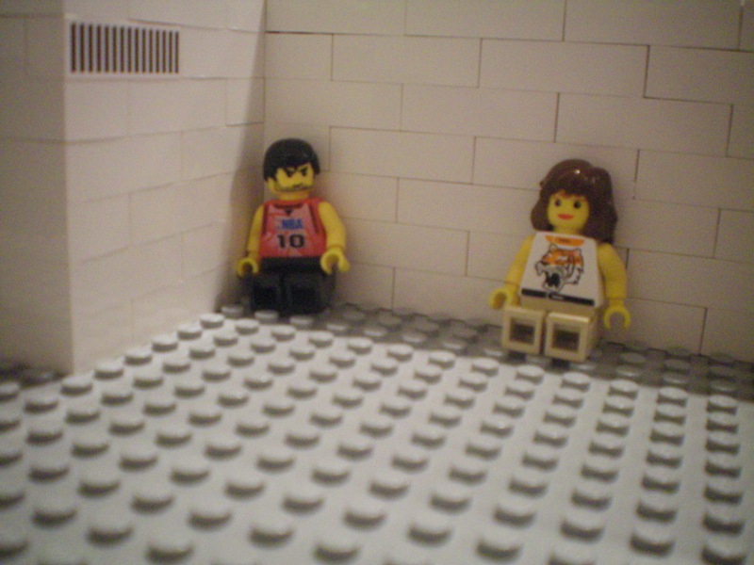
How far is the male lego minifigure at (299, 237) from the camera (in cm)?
17.6
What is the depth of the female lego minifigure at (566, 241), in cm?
15.6
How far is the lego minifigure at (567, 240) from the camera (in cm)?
15.6
